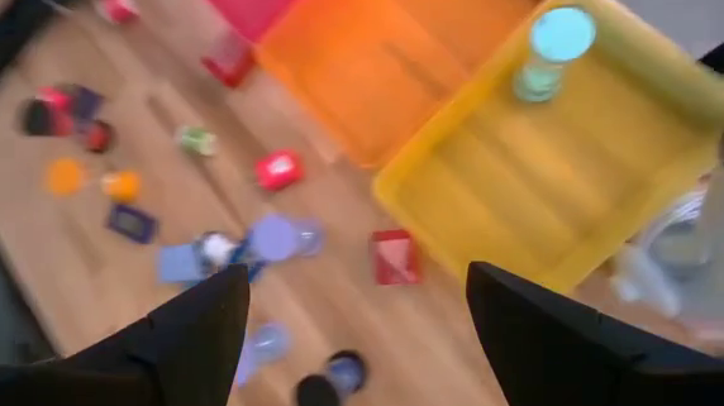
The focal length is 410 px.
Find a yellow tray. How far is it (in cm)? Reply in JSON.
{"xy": [523, 186], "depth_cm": 41.2}
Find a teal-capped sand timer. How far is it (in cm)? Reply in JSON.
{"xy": [562, 32], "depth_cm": 32.0}
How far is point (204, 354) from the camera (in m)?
0.076
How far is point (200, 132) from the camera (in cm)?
49.1
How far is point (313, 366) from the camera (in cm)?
45.9
